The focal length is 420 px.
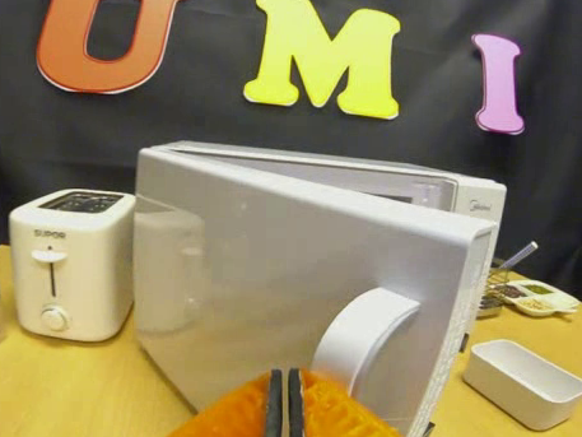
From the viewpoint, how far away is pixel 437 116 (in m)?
0.854

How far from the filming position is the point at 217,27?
0.719m

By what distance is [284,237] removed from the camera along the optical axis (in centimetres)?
18.8

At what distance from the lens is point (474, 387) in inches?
15.00

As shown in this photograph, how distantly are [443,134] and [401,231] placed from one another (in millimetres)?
811

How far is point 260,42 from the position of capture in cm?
74.9

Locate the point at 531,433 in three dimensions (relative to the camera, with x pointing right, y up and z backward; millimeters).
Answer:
(226, -240, -289)

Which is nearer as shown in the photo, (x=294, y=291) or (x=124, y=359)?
(x=294, y=291)

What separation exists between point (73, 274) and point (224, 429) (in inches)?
13.19

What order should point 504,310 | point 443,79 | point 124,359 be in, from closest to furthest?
point 124,359, point 504,310, point 443,79

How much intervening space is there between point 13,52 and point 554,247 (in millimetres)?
1415

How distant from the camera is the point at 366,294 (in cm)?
14.8

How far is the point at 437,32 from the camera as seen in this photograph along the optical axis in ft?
2.726

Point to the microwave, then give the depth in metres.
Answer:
(307, 289), 0.177 metres

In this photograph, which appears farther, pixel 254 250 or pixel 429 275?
pixel 254 250

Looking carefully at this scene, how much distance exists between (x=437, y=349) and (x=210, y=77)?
73.3 cm

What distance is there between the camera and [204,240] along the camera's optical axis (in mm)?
242

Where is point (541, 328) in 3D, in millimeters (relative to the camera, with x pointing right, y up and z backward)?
(396, -206, -541)
